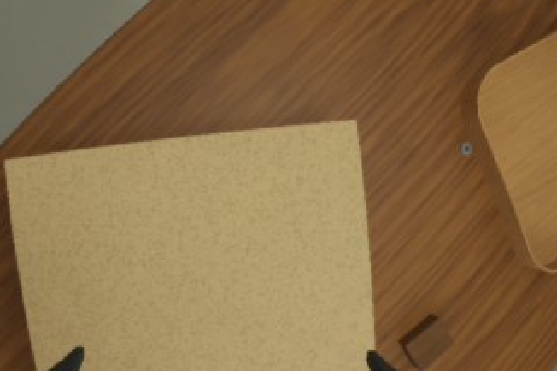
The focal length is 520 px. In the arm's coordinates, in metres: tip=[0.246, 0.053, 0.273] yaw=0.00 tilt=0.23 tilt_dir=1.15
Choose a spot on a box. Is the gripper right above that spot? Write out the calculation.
Box: at (200, 269)
Spot straight below the gripper: (194, 259)
Error right in the image ≈ 0.004 m
Error up in the image ≈ -0.007 m
Image right, in the arm's axes = (cos(yaw), sin(yaw)) = (cos(0.00), sin(0.00)) = (1.000, 0.000)
Image up, in the arm's axes = (-sin(yaw), cos(yaw)) = (0.000, 1.000)
Move = error right × image right + error up × image up = 0.004 × (1.000, 0.000) + (-0.007) × (0.000, 1.000) = (0.004, -0.007) m
Goal = tip + move = (0.246, 0.053) + (0.004, -0.007) = (0.250, 0.046) m
Length of the move = √(0.004² + (-0.007)²) = 0.008 m
Lined up (within 0.02 m)? 0.008 < 0.02, so yes
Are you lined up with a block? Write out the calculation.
Block: at (426, 342)
Spot straight below the gripper: (194, 259)
Error right in the image ≈ 0.205 m
Error up in the image ≈ -0.086 m
Image right, in the arm's axes = (cos(yaw), sin(yaw)) = (cos(0.00), sin(0.00)) = (1.000, 0.000)
Image up, in the arm's axes = (-sin(yaw), cos(yaw)) = (0.000, 1.000)
Move = error right × image right + error up × image up = 0.205 × (1.000, 0.000) + (-0.086) × (0.000, 1.000) = (0.205, -0.086) m
Goal = tip + move = (0.246, 0.053) + (0.205, -0.086) = (0.451, -0.033) m
Length of the move = √(0.205² + (-0.086)²) = 0.222 m
Lined up (within 0.02 m)? 0.222 ≥ 0.02, so no
